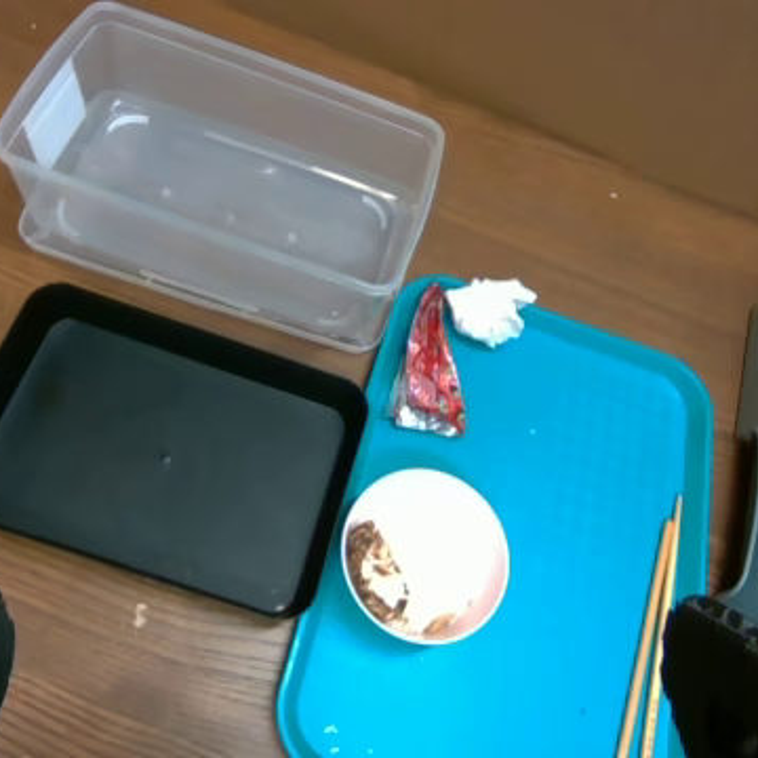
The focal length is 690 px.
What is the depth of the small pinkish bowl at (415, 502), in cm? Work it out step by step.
Actual size ≈ 12.0 cm
Edges: (425, 470), (425, 643)
Size in pixels = 643 - 470 = 173 px
Depth = focal length · actual size / size in pixels = 690 · 12.0 / 173 = 47.9 cm
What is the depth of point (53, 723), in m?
0.435
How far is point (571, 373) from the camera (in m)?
0.615
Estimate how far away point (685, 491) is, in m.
0.586
